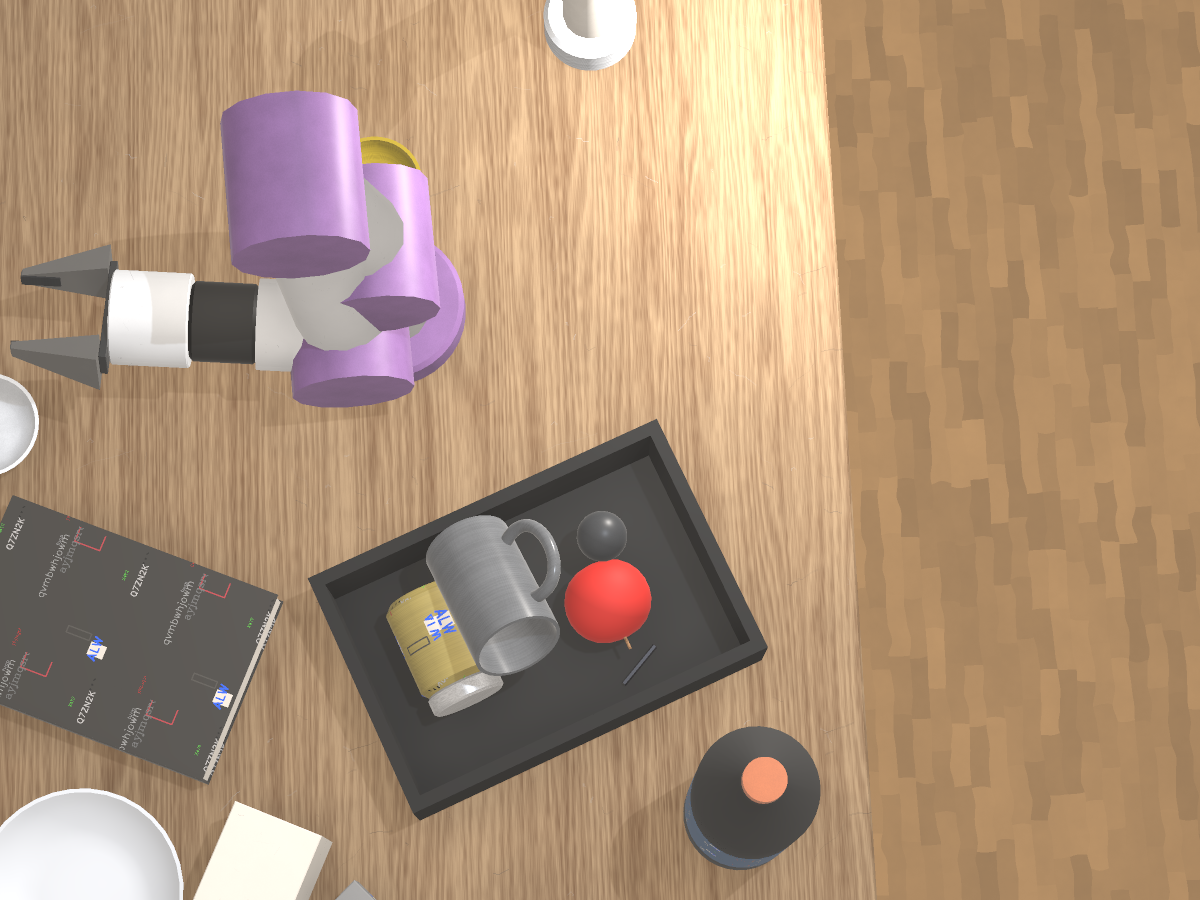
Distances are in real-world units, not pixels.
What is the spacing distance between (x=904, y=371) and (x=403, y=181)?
3.675 ft

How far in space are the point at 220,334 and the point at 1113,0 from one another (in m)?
1.445

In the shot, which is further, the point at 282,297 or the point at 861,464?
the point at 861,464

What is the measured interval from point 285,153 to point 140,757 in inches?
20.93

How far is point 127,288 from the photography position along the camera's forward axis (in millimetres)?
1876

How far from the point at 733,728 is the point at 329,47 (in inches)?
26.29

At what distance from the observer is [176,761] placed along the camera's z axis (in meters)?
1.902

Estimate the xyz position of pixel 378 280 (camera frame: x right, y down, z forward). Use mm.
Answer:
(-162, -124, 1790)

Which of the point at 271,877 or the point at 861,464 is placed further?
the point at 861,464

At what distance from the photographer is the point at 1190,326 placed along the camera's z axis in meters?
2.827

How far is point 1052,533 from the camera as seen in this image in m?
2.773

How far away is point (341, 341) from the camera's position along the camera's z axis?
185.2 centimetres

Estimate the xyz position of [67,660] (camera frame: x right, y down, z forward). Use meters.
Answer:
(-0.419, 0.166, 1.920)

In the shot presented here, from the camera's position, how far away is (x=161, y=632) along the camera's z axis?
192.5cm

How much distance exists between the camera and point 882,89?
289.1 cm

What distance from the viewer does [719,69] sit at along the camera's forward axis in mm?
2065

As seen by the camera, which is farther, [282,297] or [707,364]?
[707,364]
